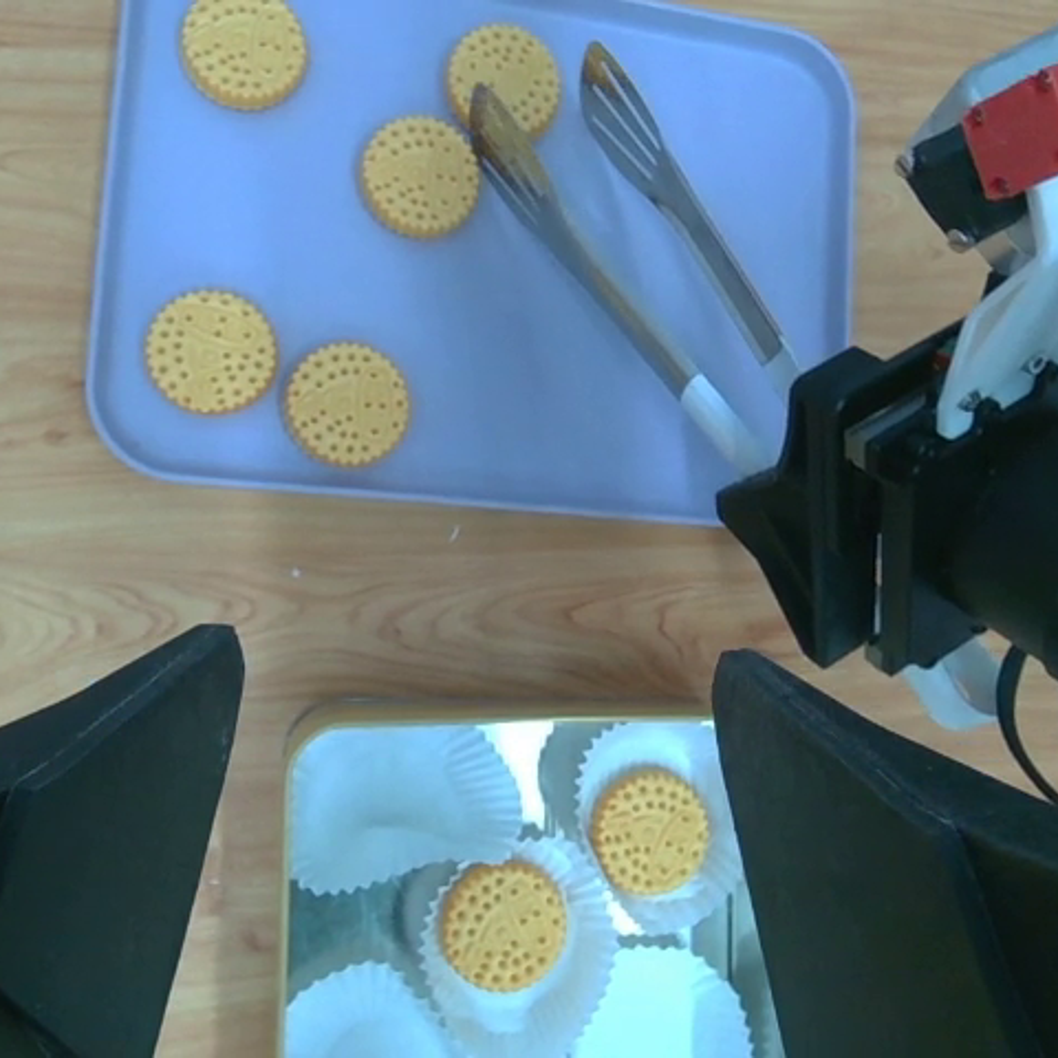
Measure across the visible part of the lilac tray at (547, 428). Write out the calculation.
True size ≈ 31.4 cm
Edges: (101, 217), (850, 277)
Apparent size = √((850 − 101)² + (277 − 217)²) = 751 px
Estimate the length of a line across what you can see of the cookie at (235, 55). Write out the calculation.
True size ≈ 4.8 cm
Edges: (181, 55), (307, 55)
Apparent size = 307 − 181 = 126 px
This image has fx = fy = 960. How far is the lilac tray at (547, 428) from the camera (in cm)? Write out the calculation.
Distance = focal length × true size ÷ apparent size = 960 × 31.4 ÷ 751 = 40.1 cm
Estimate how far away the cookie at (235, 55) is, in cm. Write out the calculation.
Distance = focal length × true size ÷ apparent size = 960 × 4.8 ÷ 126 = 36.6 cm
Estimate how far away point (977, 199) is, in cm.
19.4
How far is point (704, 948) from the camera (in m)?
0.376
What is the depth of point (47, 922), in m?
0.086
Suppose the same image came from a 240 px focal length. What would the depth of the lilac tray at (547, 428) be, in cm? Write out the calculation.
Distance = focal length × true size ÷ apparent size = 240 × 31.4 ÷ 751 = 10.0 cm
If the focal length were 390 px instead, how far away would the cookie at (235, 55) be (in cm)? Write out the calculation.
Distance = focal length × true size ÷ apparent size = 390 × 4.8 ÷ 126 = 14.9 cm
